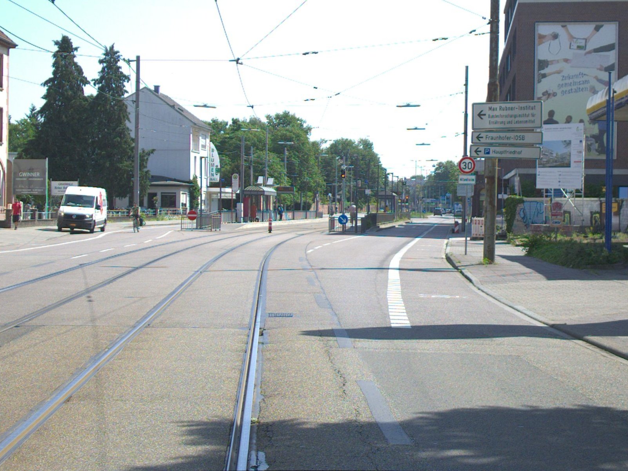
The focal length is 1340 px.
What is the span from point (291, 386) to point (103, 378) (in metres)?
1.66

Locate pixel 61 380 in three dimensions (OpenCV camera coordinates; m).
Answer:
(-2.13, 1.21, 11.35)

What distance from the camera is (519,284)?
1096 inches

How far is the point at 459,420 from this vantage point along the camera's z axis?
9.57 m

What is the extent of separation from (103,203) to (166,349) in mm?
61351

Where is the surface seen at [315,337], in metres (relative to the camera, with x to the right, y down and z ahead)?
(0.01, 1.16, 15.40)

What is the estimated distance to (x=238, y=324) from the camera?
1715 cm

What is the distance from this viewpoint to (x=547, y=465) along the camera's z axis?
786 centimetres

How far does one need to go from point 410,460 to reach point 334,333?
7990 mm

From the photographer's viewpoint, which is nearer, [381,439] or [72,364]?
[381,439]

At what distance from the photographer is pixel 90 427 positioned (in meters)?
9.10

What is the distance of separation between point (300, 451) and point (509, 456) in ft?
4.20

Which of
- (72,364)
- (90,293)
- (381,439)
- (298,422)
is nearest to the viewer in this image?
(381,439)

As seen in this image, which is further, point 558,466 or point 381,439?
point 381,439

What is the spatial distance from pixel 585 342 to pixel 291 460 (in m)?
8.55

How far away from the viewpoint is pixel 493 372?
12628mm

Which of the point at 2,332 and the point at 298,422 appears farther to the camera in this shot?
the point at 2,332

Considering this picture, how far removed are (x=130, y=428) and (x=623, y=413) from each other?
3.69 metres

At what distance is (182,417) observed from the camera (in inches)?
373

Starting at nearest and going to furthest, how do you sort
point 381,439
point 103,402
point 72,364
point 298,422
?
1. point 381,439
2. point 298,422
3. point 103,402
4. point 72,364

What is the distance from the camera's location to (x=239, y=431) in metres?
9.02

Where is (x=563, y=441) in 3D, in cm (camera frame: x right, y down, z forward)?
(162, 133, 878)

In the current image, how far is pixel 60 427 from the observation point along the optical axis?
9.12 m
